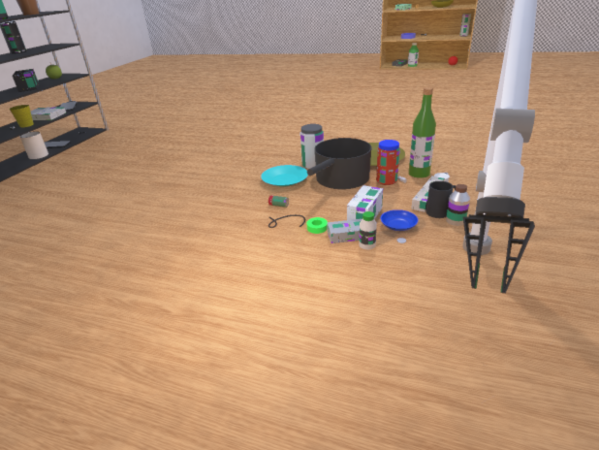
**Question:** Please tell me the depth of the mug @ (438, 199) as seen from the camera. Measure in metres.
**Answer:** Roughly 1.23 meters.

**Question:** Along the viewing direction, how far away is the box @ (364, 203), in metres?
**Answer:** Maybe 1.23 meters.

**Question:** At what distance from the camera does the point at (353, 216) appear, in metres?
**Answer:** Approximately 1.24 meters.

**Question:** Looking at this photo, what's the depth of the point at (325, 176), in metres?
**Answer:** Estimated at 1.47 meters.

